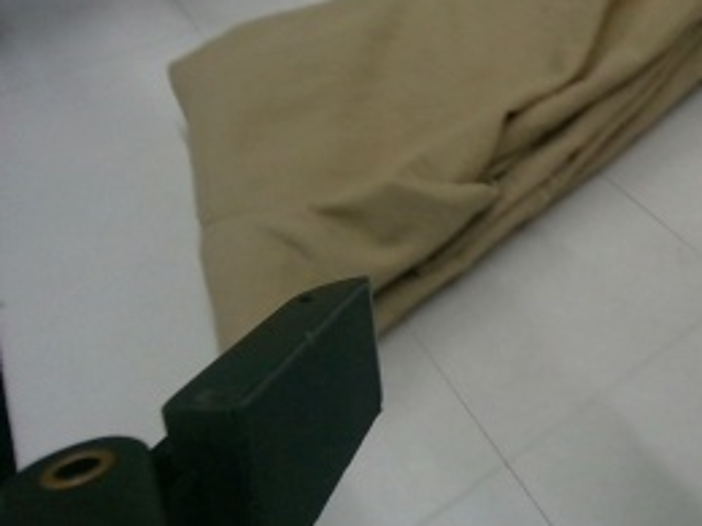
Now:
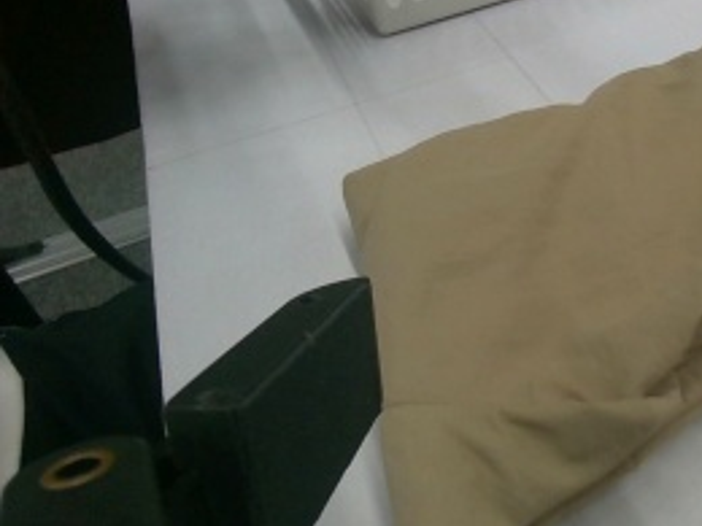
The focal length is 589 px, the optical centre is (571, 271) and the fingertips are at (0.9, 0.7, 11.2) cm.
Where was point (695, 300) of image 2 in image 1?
[504, 105]
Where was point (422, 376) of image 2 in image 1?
[238, 194]
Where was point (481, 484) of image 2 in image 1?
[291, 266]
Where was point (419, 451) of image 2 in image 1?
[232, 250]
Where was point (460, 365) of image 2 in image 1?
[276, 183]
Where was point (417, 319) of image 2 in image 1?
[234, 155]
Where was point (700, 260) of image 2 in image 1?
[514, 83]
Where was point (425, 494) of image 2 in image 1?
[237, 283]
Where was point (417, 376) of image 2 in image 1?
[232, 194]
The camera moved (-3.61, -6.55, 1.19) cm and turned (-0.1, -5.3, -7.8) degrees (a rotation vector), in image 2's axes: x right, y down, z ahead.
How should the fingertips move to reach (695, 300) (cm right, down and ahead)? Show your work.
In image 1: (504, 105)
Lens distortion: small
Corrected for the turn = (504, 105) rotated by (0.1, 5.3, 7.8) degrees = (582, 101)
Disparity in y = 101 - 300 = -199 px
Pixels from centre = 101 - 271 = -170 px
Depth = (focal length * move down - pixels from centre * move ahead) / disparity = (589 * (-6.55) - (-170) * 1.19) / (-199) = (-3857.95 - (-202.3)) / (-199) = -3655.65 / (-199) = 18.4 cm
Right of the camera = (x - centre x) * depth / focal length = (695 - 571) * 18.4 / 589 = 3.9 cm
Down from the camera = (y - centre y) * depth / focal length = (300 - 271) * 18.4 / 589 = 0.9 cm
Offset = (right, down, depth) - fingertips = (3.9, 0.9, 18.4) - (0.9, 0.7, 11.2) = (3.0, 0.2, 7.2) cm
Would closing now pinch that exact spot? no
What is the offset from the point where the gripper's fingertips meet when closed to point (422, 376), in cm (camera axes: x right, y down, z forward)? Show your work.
In image 1: (238, 194)
Lens distortion: small
Corrected for the turn = (238, 194) rotated by (0.1, 5.3, 7.8) degrees = (319, 158)
Disparity in y = 158 - 376 = -218 px
Pixels from centre = 158 - 271 = -113 px
Depth = (focal length * move down - pixels from centre * move ahead) / disparity = (589 * (-6.55) - (-113) * 1.19) / (-218) = (-3857.95 - (-134.47)) / (-218) = -3723.48 / (-218) = 17.1 cm
Right of the camera = (x - centre x) * depth / focal length = (422 - 571) * 17.1 / 589 = -4.3 cm
Down from the camera = (y - centre y) * depth / focal length = (376 - 271) * 17.1 / 589 = 3.0 cm
Offset = (right, down, depth) - fingertips = (-4.3, 3.0, 17.1) - (0.9, 0.7, 11.2) = (-5.2, 2.3, 5.9) cm
Would closing now pinch that exact spot? no
